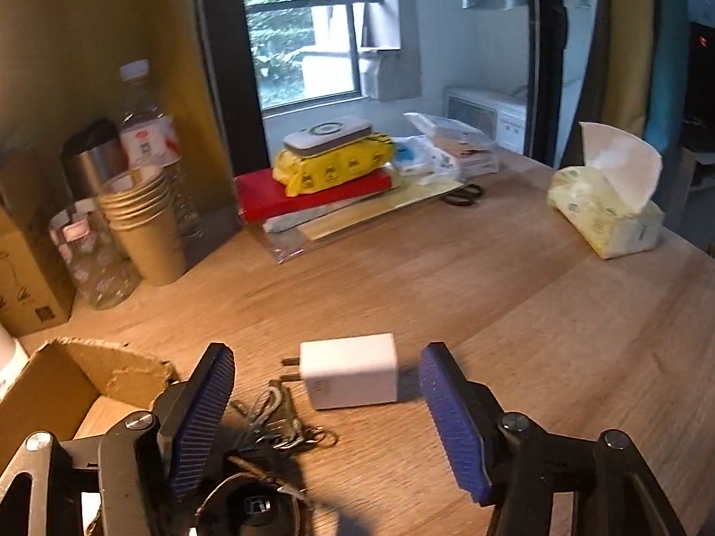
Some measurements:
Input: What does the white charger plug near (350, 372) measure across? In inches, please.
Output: about 2.2 in
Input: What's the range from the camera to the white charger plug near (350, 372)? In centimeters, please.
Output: about 20.2 cm
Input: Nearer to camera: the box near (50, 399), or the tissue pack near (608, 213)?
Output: the box
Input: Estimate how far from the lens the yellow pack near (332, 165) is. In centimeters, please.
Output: about 40.1 cm
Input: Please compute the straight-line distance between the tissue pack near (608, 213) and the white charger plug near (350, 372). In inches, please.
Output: about 11.7 in
